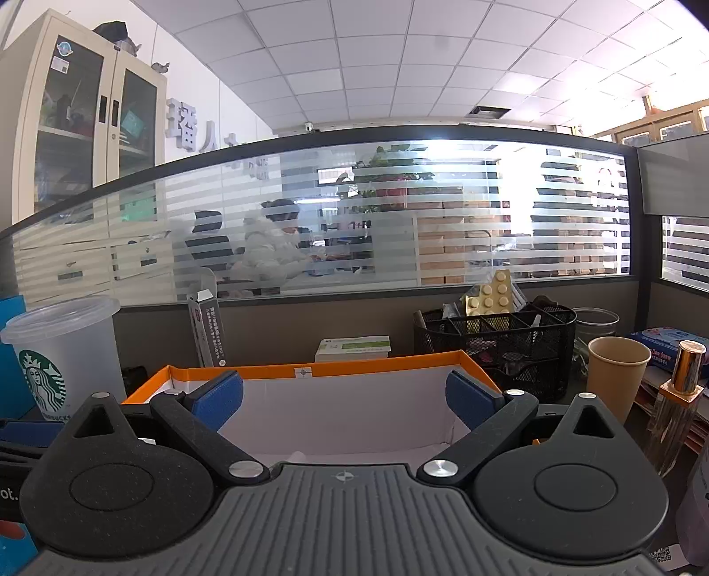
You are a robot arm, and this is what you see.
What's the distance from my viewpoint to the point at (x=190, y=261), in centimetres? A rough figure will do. Depth: 46 centimetres.
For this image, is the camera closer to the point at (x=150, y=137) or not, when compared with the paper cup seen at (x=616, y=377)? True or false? False.
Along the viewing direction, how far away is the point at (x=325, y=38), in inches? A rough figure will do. Roughly 86 inches.
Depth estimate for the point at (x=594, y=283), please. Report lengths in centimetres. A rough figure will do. 40 centimetres from the camera.
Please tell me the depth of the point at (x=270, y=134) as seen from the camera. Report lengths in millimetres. Depth: 4373 millimetres.
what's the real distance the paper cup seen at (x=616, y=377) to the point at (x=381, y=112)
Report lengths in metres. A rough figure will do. They're about 4.81 metres apart.
